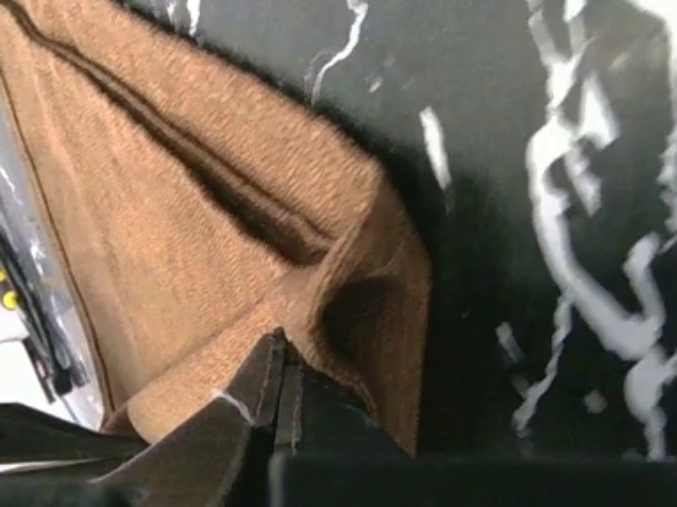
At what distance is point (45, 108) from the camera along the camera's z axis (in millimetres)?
261

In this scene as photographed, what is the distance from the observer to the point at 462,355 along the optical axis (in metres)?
0.116

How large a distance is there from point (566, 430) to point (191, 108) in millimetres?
99

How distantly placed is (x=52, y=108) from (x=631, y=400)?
212 mm

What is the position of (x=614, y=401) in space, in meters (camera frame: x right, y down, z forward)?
(0.033, 0.018, 0.092)

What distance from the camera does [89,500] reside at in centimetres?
3.5

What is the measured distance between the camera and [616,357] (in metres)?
0.088

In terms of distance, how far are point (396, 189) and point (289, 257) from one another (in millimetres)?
40

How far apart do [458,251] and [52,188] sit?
241 millimetres

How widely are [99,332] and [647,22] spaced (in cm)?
33.5

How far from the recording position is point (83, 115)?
21.9 centimetres

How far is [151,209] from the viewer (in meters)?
0.203

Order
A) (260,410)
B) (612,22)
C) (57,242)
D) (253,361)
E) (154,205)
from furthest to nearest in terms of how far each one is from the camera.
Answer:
(57,242) → (154,205) → (253,361) → (260,410) → (612,22)

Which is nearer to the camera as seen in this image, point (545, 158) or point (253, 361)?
point (545, 158)

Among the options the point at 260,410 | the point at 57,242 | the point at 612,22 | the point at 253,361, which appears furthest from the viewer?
the point at 57,242

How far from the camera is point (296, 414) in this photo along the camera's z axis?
9.9 cm

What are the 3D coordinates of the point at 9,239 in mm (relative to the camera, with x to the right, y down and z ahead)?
(-248, -11, 571)

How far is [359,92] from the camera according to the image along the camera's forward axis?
0.109 metres

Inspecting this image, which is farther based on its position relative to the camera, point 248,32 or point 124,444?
point 124,444

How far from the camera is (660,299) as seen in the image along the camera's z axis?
80 millimetres

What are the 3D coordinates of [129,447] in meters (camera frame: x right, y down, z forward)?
(-0.096, 0.090, 0.351)

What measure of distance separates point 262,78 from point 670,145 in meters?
0.078

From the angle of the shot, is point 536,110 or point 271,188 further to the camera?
point 271,188
